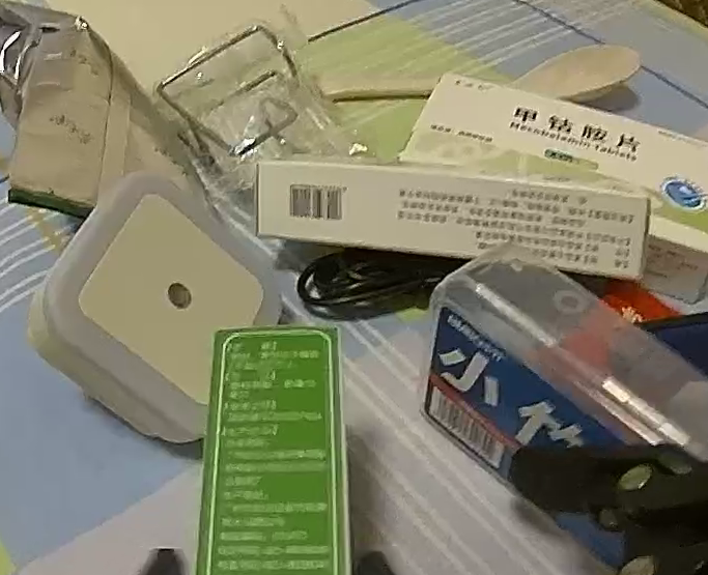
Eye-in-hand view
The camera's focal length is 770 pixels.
(1) Tell me how far into the scene the spot at 248,399 sits, measured from the camera. [meters] Format: JSON
Solution: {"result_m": 0.161}
(2) I'd like to know which is nearer the camera: the spot at 672,70 or the spot at 620,443. Format: JSON
Solution: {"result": "spot at 620,443"}
(3) how far away is the spot at 639,224 from the camera in this shot
[meters] Format: JSON
Solution: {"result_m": 0.222}
(4) What's the z-distance of the spot at 455,385 from the camera (meters)? Format: JSON
Solution: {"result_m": 0.204}
(5) How far away does the spot at 538,351 sit from the point where this was shot (meters)? Format: JSON
Solution: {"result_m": 0.181}
(6) Need depth of the spot at 639,48 from the camera. [meters] Format: JSON
Solution: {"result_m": 0.402}
